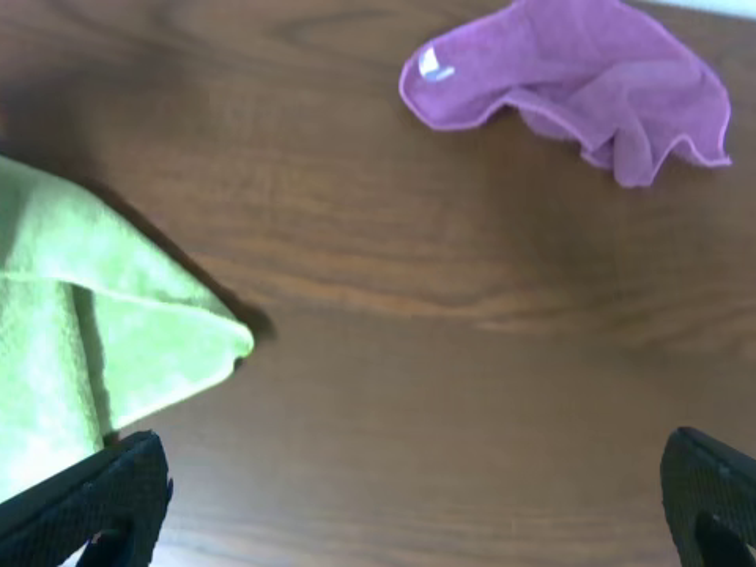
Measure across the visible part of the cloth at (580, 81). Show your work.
Real span: about 26.5 cm
Endpoints: (437, 38), (726, 125)
Span in pixels = sqrt((726 - 437)^2 + (125 - 38)^2) = 302 px
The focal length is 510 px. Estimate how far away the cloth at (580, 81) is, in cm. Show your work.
Depth = focal length * real span / span in pixels = 510 * 26.5 / 302 = 44.8 cm
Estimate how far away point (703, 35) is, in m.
0.502
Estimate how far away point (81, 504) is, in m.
0.071
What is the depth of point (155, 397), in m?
0.357
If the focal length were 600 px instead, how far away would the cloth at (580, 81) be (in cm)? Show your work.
Depth = focal length * real span / span in pixels = 600 * 26.5 / 302 = 52.6 cm
